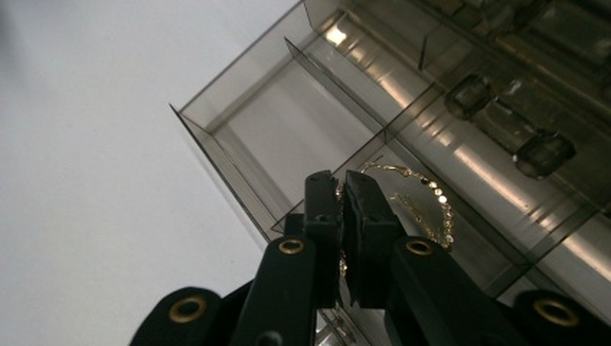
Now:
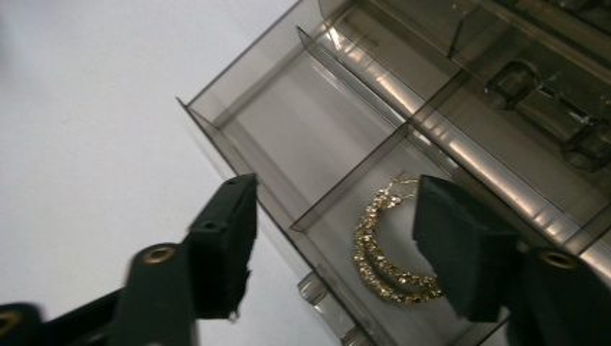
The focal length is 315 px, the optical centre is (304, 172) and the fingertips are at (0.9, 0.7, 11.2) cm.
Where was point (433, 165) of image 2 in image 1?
[409, 170]
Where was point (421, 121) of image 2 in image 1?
[400, 129]
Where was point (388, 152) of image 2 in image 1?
[369, 157]
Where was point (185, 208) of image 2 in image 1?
[177, 208]
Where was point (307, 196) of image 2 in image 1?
[291, 199]
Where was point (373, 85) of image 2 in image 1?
[357, 94]
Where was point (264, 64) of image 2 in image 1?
[255, 72]
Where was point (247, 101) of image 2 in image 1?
[238, 108]
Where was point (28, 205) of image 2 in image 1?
[32, 204]
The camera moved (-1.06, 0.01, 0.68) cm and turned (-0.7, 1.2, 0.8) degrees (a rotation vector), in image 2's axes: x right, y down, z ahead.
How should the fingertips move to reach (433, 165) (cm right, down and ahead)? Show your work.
Same point in image 1: (409, 170)
Lens distortion: small
Without the rotation = (409, 170) rotated by (0.7, -1.2, -0.8) degrees = (402, 165)
Parallax in x = 402 − 433 = -31 px
Pixels from centre = 402 − 304 = 98 px
Depth = (focal length × move right − pixels from centre × move ahead) / parallax = (315 × (-1.06) − 98 × 0.68) / (-31) = (-333.9 − 66.64) / (-31) = -400.54 / (-31) = 12.9 cm
Right of the camera = (x − centre x) × depth / focal length = (433 − 304) × 12.9 / 315 = 5.3 cm
Down from the camera = (y − centre y) × depth / focal length = (165 − 172) × 12.9 / 315 = -0.3 cm
Offset = (right, down, depth) − fingertips = (5.3, -0.3, 12.9) − (0.9, 0.7, 11.2) = (4.4, -1.0, 1.7) cm
Between the fingers? no
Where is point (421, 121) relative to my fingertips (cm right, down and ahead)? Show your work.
Same point in image 1: (400, 129)
Lens distortion: small
Without the rotation = (400, 129) rotated by (0.7, -1.2, -0.8) degrees = (392, 124)
Parallax in x = 392 − 421 = -29 px
Pixels from centre = 392 − 304 = 88 px
Depth = (focal length × move right − pixels from centre × move ahead) / parallax = (315 × (-1.06) − 88 × 0.68) / (-29) = (-333.9 − 59.84) / (-29) = -393.74 / (-29) = 13.6 cm
Right of the camera = (x − centre x) × depth / focal length = (421 − 304) × 13.6 / 315 = 5.1 cm
Down from the camera = (y − centre y) × depth / focal length = (121 − 172) × 13.6 / 315 = -2.2 cm
Offset = (right, down, depth) − fingertips = (5.1, -2.2, 13.6) − (0.9, 0.7, 11.2) = (4.2, -2.9, 2.4) cm
Between the fingers? no
